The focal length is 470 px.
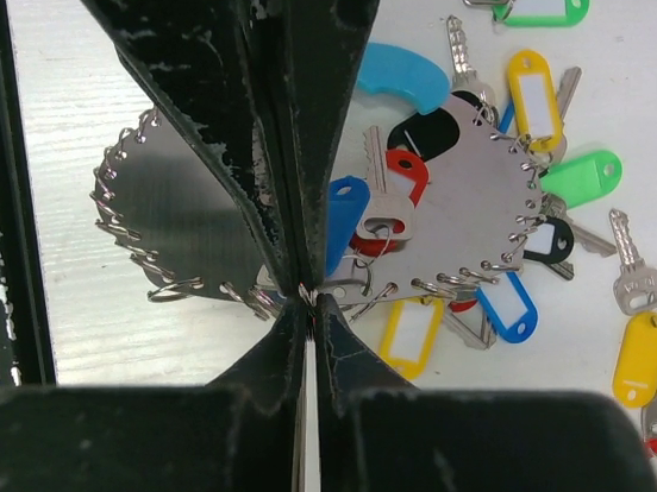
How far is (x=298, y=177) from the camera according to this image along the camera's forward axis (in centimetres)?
9.1

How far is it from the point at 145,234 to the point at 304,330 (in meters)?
0.078

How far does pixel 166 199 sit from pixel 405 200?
84mm

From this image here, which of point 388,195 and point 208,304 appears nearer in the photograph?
point 388,195

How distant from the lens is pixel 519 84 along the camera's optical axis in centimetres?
22.0

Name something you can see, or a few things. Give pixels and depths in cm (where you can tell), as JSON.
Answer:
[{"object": "light-blue sleeve", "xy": [408, 76], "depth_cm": 20.1}, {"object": "grey metal disc", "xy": [474, 207], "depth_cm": 17.8}, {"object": "blue tag", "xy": [345, 219], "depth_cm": 15.9}, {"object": "small wire ring sits", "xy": [310, 296]}]

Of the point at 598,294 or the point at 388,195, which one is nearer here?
the point at 388,195

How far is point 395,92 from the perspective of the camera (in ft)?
0.662

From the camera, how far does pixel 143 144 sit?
0.161 metres

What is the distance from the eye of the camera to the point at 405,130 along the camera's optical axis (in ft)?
0.631

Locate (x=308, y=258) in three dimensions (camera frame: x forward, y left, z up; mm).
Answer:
(112, 5, -3)

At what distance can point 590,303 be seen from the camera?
9.02 inches

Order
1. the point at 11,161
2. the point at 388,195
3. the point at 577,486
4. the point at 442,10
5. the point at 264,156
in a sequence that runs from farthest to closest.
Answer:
the point at 442,10 → the point at 11,161 → the point at 388,195 → the point at 264,156 → the point at 577,486

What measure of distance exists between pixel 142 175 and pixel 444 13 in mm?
156

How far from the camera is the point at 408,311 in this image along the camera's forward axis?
21.6 cm

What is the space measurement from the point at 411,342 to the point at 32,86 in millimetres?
202

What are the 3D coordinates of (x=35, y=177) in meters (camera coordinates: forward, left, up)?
(0.197, 0.127, 0.030)

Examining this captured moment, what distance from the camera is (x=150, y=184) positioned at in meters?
0.158
